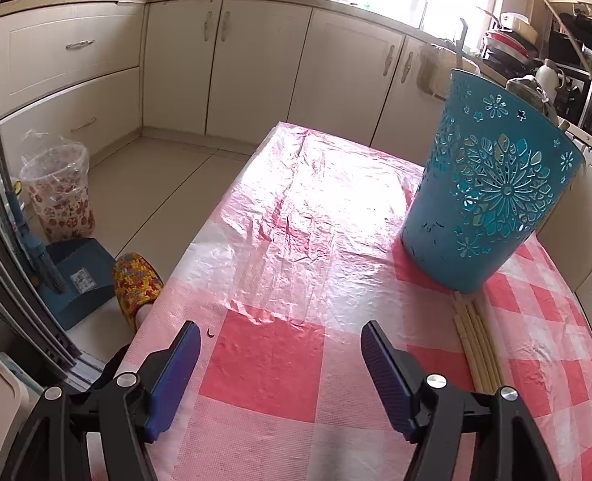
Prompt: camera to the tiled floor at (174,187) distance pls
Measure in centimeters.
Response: 96.1

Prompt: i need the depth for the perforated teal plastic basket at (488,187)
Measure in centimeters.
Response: 15.0

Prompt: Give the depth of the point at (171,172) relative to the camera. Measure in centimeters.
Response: 103.3

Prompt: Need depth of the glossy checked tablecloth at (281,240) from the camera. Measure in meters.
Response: 0.197

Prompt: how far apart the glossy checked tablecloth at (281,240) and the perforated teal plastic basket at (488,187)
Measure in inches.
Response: 6.0

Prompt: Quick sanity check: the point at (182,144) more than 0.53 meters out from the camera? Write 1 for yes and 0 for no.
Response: 1

